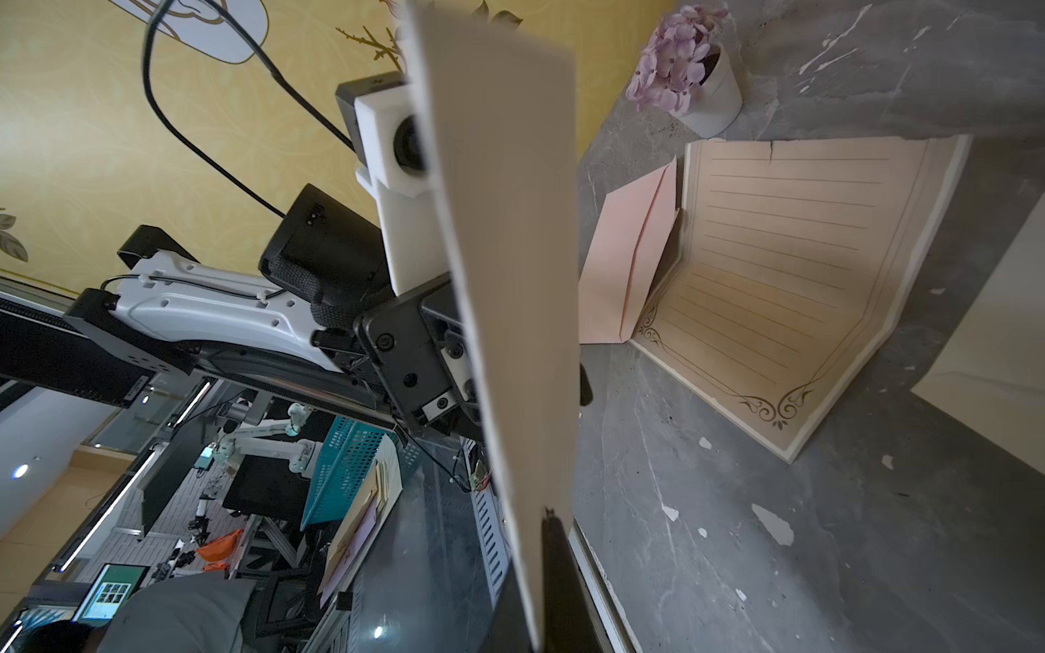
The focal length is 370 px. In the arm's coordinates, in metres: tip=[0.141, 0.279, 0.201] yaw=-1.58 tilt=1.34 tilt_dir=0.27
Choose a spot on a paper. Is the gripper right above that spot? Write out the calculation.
Paper: pixel (637, 219)
Going straight down, the gripper lands at: (826, 616)
Gap right in the picture ≈ -0.027 m
Gap up in the picture ≈ 0.369 m
Picture right, in the arm's axes = (cos(yaw), sin(yaw)) = (cos(-1.58), sin(-1.58)) = (-0.009, -1.000)
Picture up, in the arm's axes = (-sin(yaw), cos(yaw)) = (1.000, -0.009)
Move = gap right × picture right + gap up × picture up = -0.027 × (-0.009, -1.000) + 0.369 × (1.000, -0.009) = (0.369, 0.024) m
Target = tip + move = (0.141, 0.279) + (0.369, 0.024) = (0.510, 0.303) m
Length of the move = √(0.369² + 0.024²) = 0.370 m
Lined up (within 0.02 m)? 0.370 ≥ 0.02, so no
